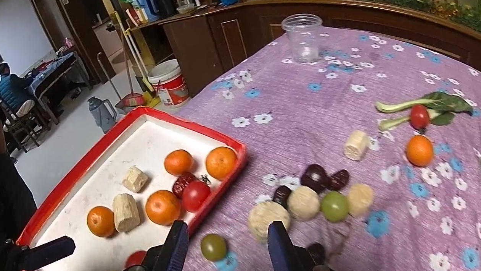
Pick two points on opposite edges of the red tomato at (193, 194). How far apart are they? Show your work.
Actual size ≈ 3.2 cm
Opposite edges: (184, 207), (203, 182)
Size in pixels = √((203 − 184)² + (207 − 182)²) = 31 px
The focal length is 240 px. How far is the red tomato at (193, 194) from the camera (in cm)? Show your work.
Distance = focal length × actual size ÷ size in pixels = 240 × 3.2 ÷ 31 = 24.8 cm
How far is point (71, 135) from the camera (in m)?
2.299
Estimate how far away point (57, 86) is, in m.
2.985
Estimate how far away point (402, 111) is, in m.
0.263
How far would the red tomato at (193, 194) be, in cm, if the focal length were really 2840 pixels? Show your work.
Distance = focal length × actual size ÷ size in pixels = 2840 × 3.2 ÷ 31 = 293.2 cm
